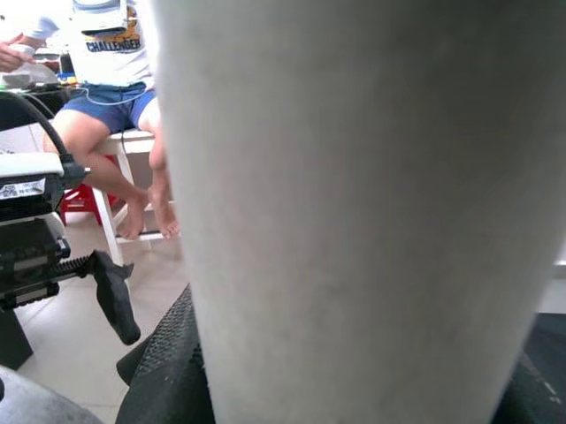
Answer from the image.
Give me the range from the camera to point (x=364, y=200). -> 4.6 centimeters
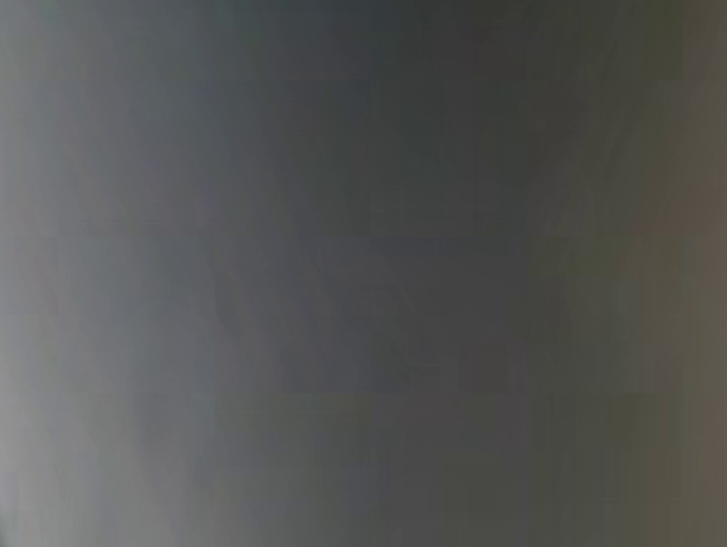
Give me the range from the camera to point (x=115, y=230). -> 5.1 centimeters
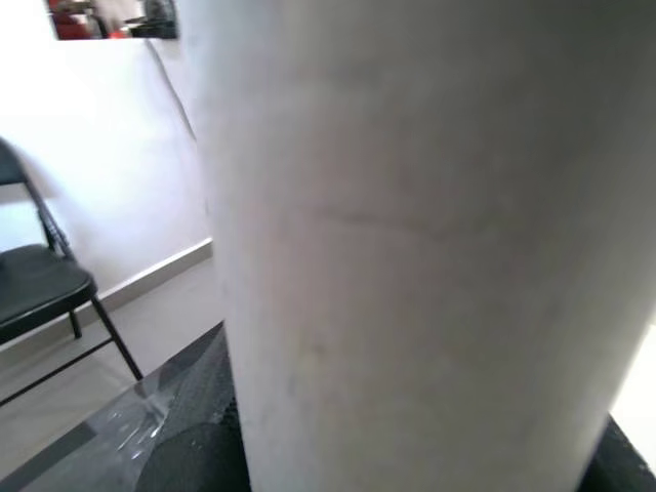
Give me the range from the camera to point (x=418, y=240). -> 4.5 centimeters
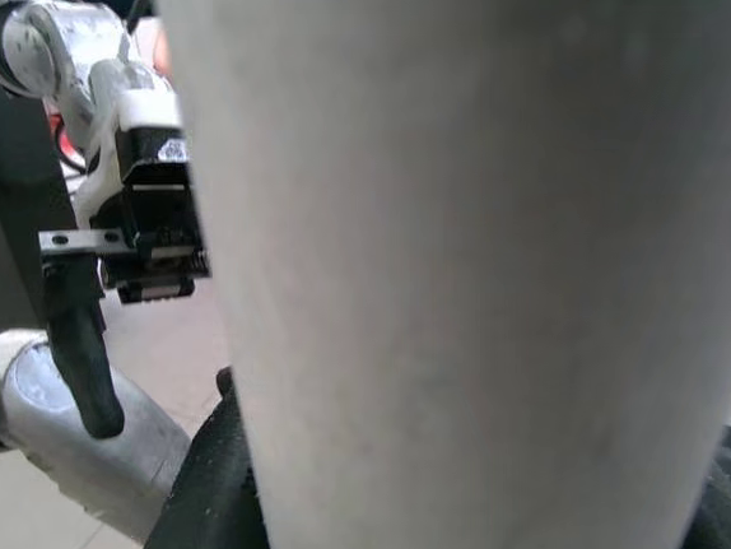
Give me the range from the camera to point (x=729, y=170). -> 4.4 centimeters
